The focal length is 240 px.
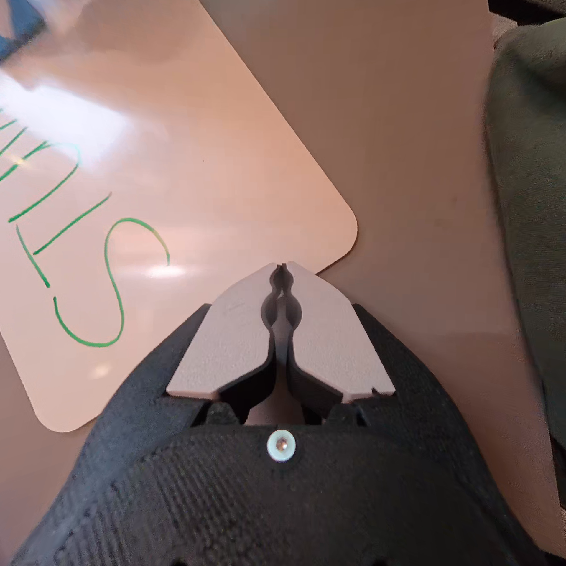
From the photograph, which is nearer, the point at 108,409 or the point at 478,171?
the point at 108,409

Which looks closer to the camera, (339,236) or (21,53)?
(339,236)

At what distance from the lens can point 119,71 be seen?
0.172 m

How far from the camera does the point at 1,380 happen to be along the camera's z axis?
15.1cm

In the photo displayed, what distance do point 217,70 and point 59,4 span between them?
0.458ft

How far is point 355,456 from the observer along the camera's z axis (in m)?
0.048

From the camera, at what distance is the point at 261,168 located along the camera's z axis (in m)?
0.158

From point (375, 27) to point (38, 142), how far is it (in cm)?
25.1

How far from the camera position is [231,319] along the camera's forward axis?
8.8 cm

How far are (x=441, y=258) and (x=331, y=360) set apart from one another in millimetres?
116

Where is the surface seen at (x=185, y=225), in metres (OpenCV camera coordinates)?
(-0.064, -0.038, 0.156)

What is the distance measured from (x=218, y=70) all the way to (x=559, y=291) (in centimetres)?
24.6

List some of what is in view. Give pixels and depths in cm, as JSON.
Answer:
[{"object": "brown table", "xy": [398, 153], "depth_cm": 15.4}, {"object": "small whiteboard", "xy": [190, 171], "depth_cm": 16.0}]

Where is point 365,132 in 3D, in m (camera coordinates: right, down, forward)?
(0.054, -0.099, 0.157)

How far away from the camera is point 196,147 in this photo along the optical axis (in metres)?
0.162

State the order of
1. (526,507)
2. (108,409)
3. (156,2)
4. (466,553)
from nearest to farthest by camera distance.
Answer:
(466,553) → (108,409) → (526,507) → (156,2)

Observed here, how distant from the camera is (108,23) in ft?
0.580

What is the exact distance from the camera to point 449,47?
0.526 feet
